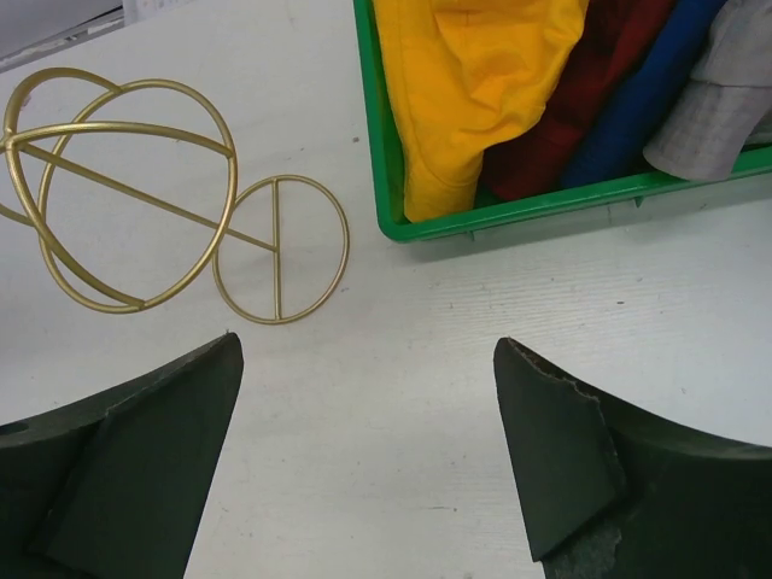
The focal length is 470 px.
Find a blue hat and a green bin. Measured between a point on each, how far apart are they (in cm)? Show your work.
Blue hat: pixel (636, 109), depth ~ 28.6 cm
Green bin: pixel (491, 211), depth ~ 33.0 cm
Gap in the image plane ~ 9.7 cm
Depth gap = 33.0 - 28.6 = 4.4 cm
Straight-line distance = sqrt(gap in the image plane**2 + depth gap**2) = sqrt(9.7**2 + 4.4**2) = 10.7 cm
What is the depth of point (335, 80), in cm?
45.8
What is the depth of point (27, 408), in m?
0.516
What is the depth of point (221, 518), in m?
0.426
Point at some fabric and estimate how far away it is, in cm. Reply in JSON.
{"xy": [473, 66], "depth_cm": 33.4}
